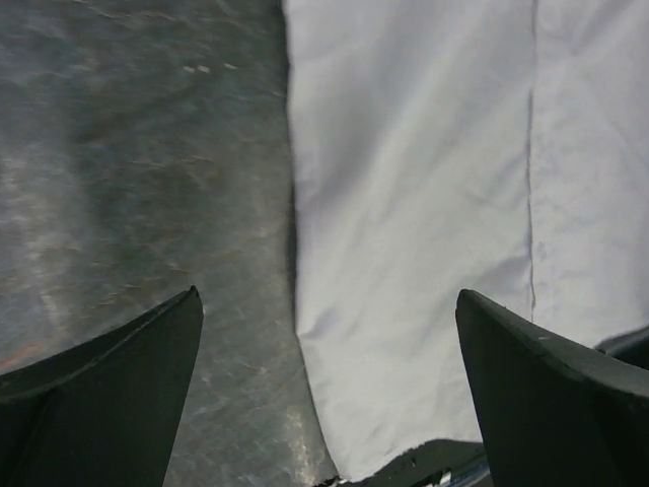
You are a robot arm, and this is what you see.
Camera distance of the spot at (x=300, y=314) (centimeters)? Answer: ~28.2 cm
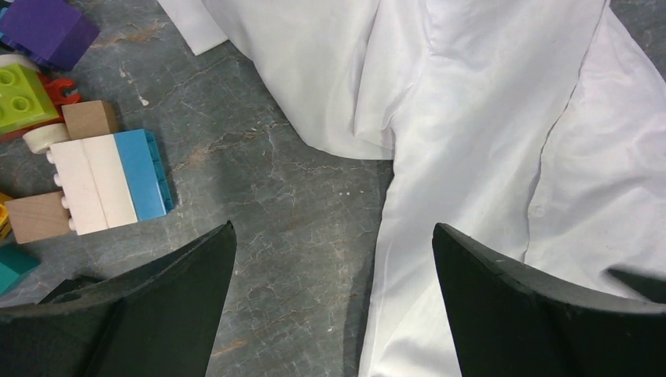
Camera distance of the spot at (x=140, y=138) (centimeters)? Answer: ~23.7 cm
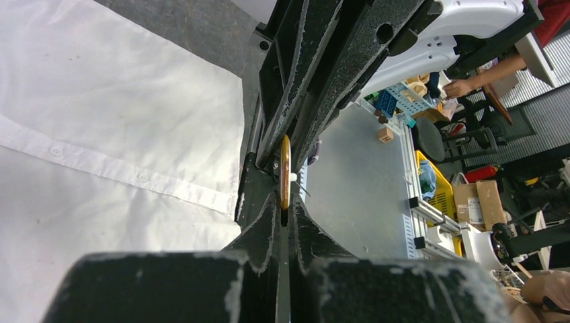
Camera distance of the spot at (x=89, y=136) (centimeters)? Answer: ~33.6 cm
